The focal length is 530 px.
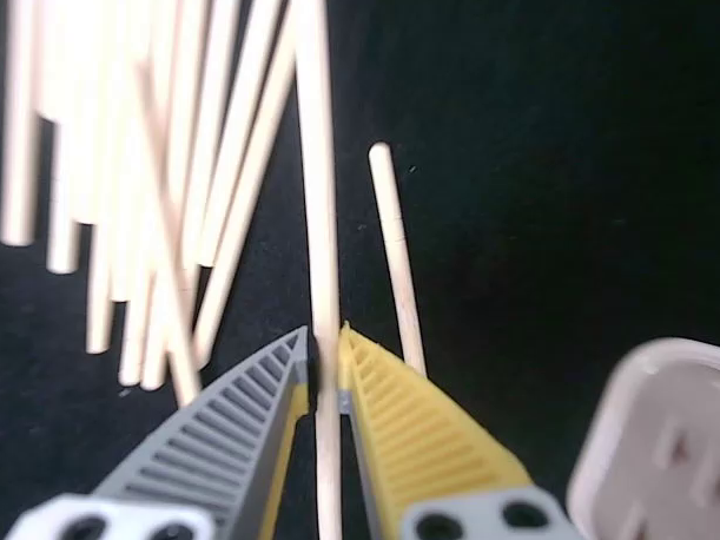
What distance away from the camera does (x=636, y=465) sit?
0.168 meters

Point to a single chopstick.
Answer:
(312, 186)

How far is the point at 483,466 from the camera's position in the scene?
0.089 meters

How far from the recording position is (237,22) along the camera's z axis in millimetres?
141

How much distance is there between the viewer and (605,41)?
0.147 metres

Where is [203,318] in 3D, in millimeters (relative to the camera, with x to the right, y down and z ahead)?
(-46, 14, 157)

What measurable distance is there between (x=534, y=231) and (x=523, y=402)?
0.173 ft

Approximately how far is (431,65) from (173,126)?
0.073 m

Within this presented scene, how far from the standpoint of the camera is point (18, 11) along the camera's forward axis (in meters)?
0.139

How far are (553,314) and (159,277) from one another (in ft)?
0.382

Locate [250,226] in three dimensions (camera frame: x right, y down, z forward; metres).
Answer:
(-0.032, -0.012, 0.153)

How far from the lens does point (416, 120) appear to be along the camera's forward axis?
14.9 centimetres

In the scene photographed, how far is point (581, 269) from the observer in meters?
0.159

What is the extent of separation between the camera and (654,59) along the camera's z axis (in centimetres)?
14.8

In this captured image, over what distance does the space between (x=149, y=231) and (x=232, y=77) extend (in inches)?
1.94
